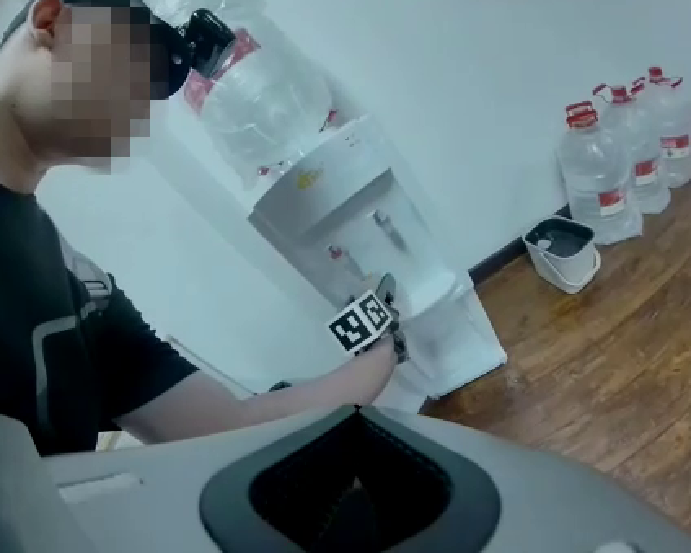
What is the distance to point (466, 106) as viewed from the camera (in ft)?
2.462

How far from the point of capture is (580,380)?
52.1 centimetres

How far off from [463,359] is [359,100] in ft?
3.184

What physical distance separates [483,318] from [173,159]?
1.126m

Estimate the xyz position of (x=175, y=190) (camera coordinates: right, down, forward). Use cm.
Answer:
(-51.0, -26.0, 64.8)

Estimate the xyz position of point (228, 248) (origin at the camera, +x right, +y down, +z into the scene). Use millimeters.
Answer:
(-367, -89, 744)

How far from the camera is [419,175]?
0.883 meters

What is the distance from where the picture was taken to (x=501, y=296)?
0.947 meters

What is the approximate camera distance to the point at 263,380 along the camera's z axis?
0.978 m

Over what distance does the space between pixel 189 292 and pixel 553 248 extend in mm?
1378

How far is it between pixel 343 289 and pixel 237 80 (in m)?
0.498

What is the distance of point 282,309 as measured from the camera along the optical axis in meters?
0.870

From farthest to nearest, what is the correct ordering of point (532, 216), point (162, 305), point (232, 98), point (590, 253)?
point (532, 216), point (162, 305), point (590, 253), point (232, 98)

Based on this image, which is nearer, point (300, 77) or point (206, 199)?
point (300, 77)

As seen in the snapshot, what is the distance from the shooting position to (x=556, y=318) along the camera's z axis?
2.345 feet

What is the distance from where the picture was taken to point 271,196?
456mm

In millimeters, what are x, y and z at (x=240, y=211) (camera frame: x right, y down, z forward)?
(-399, -248, 894)

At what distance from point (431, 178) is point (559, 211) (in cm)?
69.9

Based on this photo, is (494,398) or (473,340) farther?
(473,340)

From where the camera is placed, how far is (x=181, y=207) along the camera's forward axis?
2.203ft

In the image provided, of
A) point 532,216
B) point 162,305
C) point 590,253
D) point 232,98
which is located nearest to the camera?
point 232,98

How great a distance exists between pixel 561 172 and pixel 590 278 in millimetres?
515
